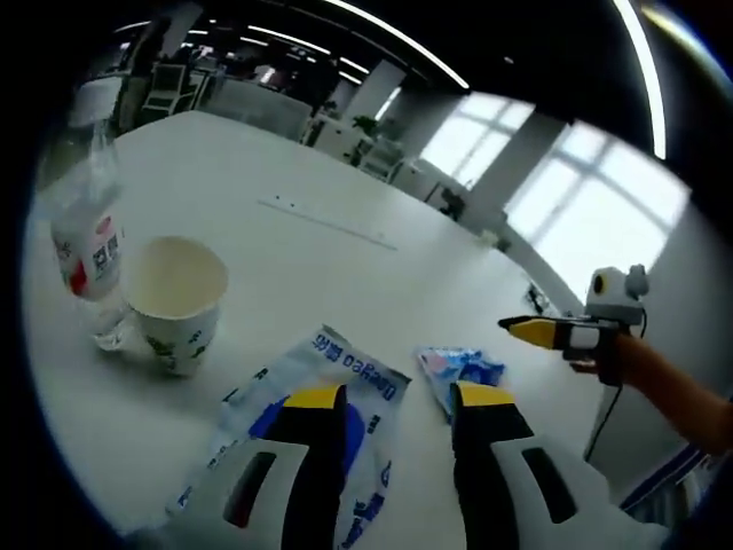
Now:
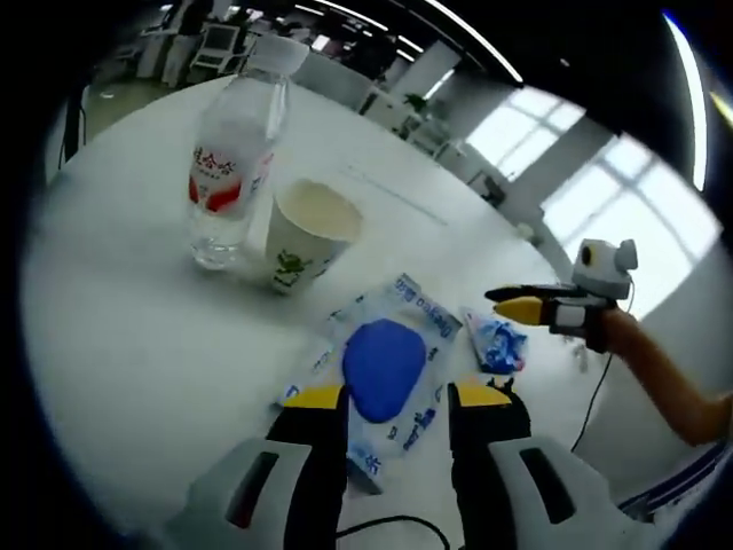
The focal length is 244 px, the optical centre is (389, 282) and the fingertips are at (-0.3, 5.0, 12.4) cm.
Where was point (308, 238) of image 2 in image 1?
[156, 321]
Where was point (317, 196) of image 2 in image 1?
[175, 256]
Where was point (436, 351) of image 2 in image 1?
[378, 419]
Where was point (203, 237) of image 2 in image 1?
[90, 318]
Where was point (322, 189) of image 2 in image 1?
[184, 245]
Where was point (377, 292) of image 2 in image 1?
[288, 358]
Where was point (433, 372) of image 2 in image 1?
[376, 448]
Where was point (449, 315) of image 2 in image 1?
[390, 370]
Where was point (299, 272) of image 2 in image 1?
[171, 355]
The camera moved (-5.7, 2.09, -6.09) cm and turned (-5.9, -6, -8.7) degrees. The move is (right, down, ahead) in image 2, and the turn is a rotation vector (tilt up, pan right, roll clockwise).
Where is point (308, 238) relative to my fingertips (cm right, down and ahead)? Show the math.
In image 1: (156, 321)
Lens distortion: too large to triangulate
Depth by eye ≈ 14.6 cm
Right of the camera ≈ -5.1 cm
Down from the camera ≈ -2.8 cm
From the fingertips = (right, down, depth) - fingertips = (-5.1, -2.8, 14.6) - (-0.3, 5.0, 12.4) = (-4.8, -7.8, 2.2) cm
Would the fingertips close on that exact spot? no
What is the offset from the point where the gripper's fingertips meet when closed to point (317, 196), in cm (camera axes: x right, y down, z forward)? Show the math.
In image 1: (175, 256)
Lens distortion: too large to triangulate
Depth by eye ≈ 18.2 cm
Right of the camera ≈ -5.8 cm
Down from the camera ≈ -7.0 cm
From the fingertips = (right, down, depth) - fingertips = (-5.8, -7.0, 18.2) - (-0.3, 5.0, 12.4) = (-5.5, -12.0, 5.8) cm
Would the fingertips close on that exact spot? no
